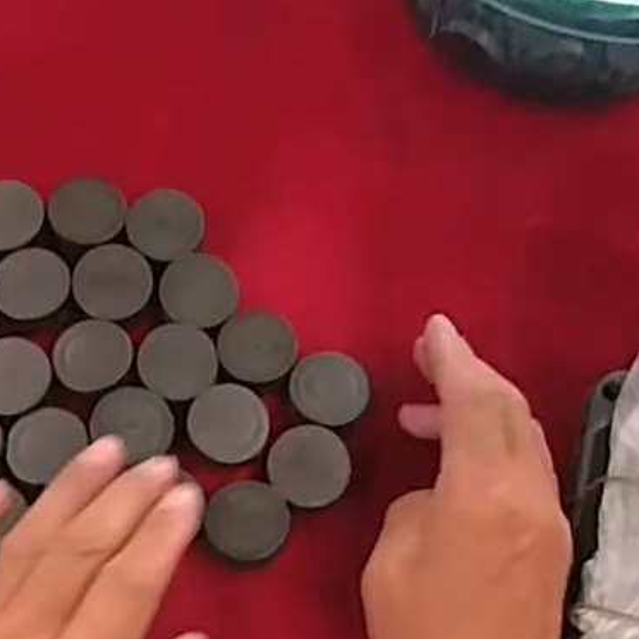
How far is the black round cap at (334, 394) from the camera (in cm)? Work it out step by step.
Edge pixels: (288, 389), (370, 389)
True span ~ 3.4 cm
Span in pixels = 370 - 288 = 82 px
Focal length ~ 1000 px
Depth = focal length * true span / span in pixels = 1000 * 3.4 / 82 = 41.5 cm
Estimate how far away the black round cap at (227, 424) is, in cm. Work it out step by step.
Edge pixels: (186, 424), (269, 424)
True span ~ 3.4 cm
Span in pixels = 269 - 186 = 83 px
Depth = focal length * true span / span in pixels = 1000 * 3.4 / 83 = 41.0 cm
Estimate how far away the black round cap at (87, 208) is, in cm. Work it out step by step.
Edge pixels: (47, 212), (127, 212)
True span ~ 3.5 cm
Span in pixels = 127 - 47 = 80 px
Depth = focal length * true span / span in pixels = 1000 * 3.5 / 80 = 43.8 cm
